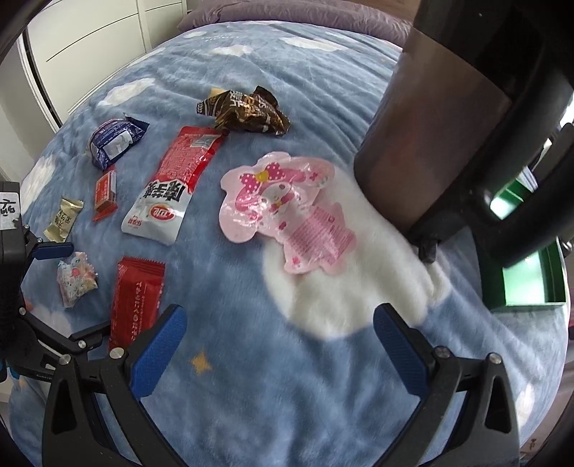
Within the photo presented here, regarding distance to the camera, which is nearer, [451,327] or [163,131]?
[451,327]

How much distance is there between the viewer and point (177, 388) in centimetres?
11.9

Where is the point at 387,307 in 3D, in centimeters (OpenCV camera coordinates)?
(5.4, 3.3, 9.8)

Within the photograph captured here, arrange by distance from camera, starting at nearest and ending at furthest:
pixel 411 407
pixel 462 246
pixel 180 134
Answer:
pixel 411 407
pixel 462 246
pixel 180 134

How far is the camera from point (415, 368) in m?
0.061

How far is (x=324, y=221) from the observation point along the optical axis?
0.568ft

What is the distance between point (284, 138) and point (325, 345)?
0.632ft

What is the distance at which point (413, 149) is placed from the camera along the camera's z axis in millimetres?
128

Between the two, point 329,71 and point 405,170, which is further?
point 329,71

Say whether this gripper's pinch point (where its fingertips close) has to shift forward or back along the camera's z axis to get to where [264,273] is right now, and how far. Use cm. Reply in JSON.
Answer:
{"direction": "forward", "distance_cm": 2.7}

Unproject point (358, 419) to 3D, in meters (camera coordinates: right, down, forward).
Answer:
(0.056, 0.127, 0.112)

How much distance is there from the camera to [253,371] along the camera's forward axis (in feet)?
0.414

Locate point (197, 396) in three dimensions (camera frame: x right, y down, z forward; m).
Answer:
(-0.058, 0.108, 0.117)

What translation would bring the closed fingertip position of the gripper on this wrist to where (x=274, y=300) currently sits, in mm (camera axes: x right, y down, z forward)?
(-5, 5, 20)

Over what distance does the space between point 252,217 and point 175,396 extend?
15.0cm

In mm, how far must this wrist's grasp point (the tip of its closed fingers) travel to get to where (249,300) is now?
29

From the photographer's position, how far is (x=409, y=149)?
0.131 meters

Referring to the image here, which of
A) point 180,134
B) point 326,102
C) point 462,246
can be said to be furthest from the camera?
point 326,102

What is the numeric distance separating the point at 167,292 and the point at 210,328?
0.043 m

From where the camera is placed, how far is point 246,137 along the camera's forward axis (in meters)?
0.207

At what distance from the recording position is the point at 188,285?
0.149 meters

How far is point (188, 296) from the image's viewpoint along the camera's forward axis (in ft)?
0.477

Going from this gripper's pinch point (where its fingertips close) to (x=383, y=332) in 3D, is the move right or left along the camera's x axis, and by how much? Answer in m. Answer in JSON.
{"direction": "right", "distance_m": 0.050}

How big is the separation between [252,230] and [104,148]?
214 millimetres

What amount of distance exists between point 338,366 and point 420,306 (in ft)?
0.260

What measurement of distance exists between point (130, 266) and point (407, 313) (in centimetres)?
22.1
